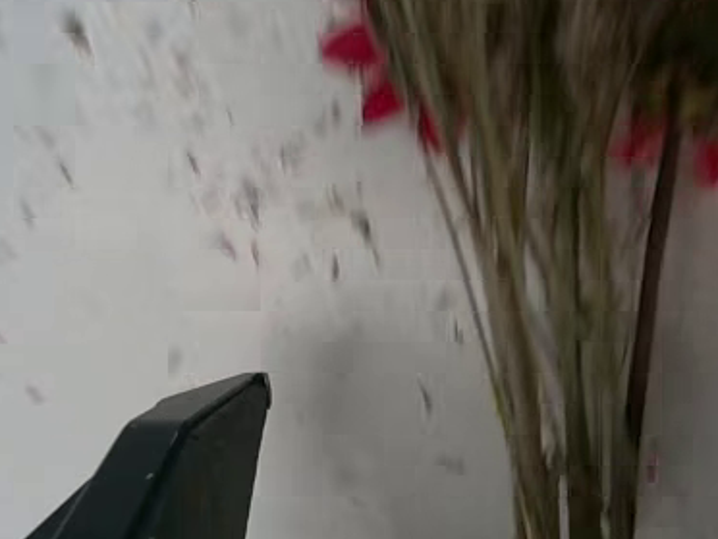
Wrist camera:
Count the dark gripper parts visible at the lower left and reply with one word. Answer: One
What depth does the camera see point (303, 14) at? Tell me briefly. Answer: Around 13.8 centimeters.
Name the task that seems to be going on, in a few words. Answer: Handling a bunch of flowers
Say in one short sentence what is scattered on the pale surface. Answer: Small dark bits are scattered on the pale surface.
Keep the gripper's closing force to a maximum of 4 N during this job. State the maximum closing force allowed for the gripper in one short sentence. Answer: The maximum closing force allowed is 4 N.
